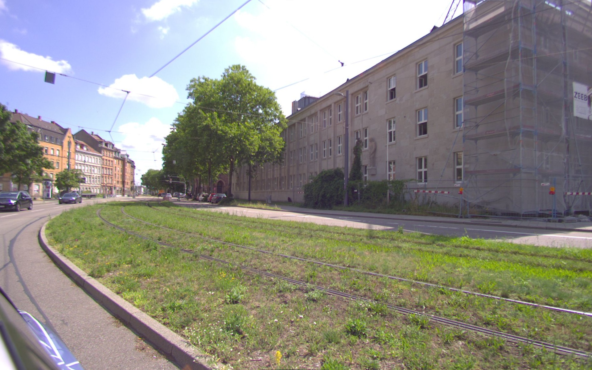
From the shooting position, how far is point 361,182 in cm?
2204

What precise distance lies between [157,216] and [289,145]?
31133 mm

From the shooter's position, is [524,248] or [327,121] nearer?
[524,248]

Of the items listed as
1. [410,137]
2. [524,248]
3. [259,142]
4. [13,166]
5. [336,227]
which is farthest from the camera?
[13,166]

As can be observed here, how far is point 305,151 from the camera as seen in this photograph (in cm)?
4041

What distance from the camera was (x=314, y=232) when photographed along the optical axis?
11.0 m

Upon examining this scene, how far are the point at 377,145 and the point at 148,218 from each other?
19.4 metres

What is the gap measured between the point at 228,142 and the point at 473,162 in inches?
896

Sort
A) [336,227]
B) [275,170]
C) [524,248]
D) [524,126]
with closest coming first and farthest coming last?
[524,248] < [336,227] < [524,126] < [275,170]

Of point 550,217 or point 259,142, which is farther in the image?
point 259,142

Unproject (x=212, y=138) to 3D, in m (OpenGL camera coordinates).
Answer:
(-9.68, 5.39, -37.85)

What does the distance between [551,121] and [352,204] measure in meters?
13.2

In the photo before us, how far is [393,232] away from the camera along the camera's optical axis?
1057cm

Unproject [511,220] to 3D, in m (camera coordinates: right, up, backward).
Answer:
(10.58, -1.71, -14.77)

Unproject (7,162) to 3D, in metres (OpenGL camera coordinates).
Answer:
(-33.94, 2.48, -36.76)

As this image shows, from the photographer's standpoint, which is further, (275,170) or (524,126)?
(275,170)

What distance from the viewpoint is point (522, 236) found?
1067 centimetres

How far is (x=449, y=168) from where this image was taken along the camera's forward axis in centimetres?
2038

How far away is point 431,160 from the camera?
71.2 ft

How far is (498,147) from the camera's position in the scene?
17.5 m

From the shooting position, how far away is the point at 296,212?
75.3ft

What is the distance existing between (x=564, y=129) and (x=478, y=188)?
507 cm

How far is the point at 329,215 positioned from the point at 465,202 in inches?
336
